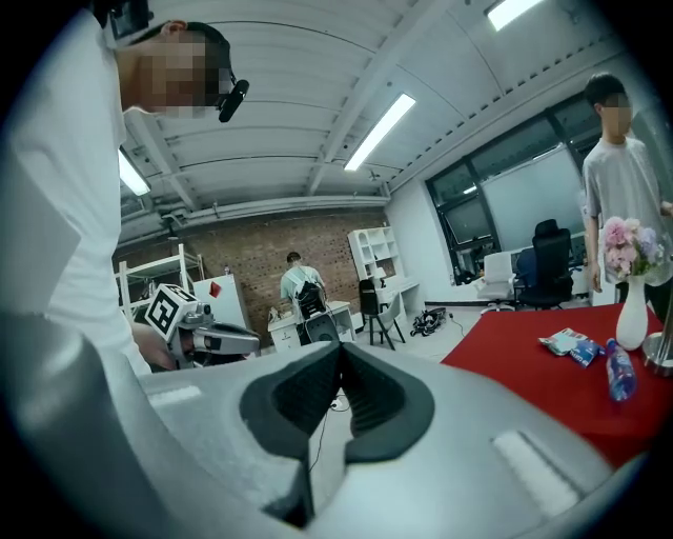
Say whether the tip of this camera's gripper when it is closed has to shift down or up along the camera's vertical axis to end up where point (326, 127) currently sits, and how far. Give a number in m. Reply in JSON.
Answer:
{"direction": "up", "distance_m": 1.710}

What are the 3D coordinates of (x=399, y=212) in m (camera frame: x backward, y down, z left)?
(-3.338, -1.186, -1.345)

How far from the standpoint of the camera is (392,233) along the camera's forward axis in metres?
3.325

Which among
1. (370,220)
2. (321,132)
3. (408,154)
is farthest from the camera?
(370,220)

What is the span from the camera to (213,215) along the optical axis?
6.275ft

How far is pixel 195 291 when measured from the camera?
1.458 m

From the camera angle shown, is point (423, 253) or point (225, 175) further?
point (423, 253)

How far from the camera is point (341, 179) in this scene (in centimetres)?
279.2

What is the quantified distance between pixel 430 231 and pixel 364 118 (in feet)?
7.434

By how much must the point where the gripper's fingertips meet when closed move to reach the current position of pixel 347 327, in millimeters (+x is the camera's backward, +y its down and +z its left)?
(-2358, 972, -143)

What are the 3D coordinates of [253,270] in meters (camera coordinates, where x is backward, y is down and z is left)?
(-2.335, 0.082, 1.353)

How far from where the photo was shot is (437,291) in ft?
9.463

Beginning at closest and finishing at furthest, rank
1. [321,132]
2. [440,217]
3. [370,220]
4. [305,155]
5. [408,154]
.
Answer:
1. [321,132]
2. [305,155]
3. [408,154]
4. [440,217]
5. [370,220]

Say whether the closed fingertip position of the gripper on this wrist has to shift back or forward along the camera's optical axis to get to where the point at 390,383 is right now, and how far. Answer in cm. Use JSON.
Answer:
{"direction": "back", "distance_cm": 3.9}

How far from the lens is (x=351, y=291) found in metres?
2.999

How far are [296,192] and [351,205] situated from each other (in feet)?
3.785

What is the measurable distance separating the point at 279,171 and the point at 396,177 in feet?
7.932

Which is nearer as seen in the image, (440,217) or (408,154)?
(408,154)

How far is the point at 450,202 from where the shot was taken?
101.64 inches

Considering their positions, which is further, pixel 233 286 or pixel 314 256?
pixel 314 256

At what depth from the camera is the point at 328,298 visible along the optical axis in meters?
2.790

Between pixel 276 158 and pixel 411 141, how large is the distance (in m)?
2.113

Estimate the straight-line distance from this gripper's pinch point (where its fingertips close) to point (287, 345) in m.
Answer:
2.144

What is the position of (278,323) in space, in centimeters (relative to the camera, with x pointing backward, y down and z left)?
(-202.0, 80.9, 83.8)

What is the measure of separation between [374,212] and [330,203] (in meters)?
1.261

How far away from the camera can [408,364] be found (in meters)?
0.075

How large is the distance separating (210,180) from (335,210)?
2251 millimetres
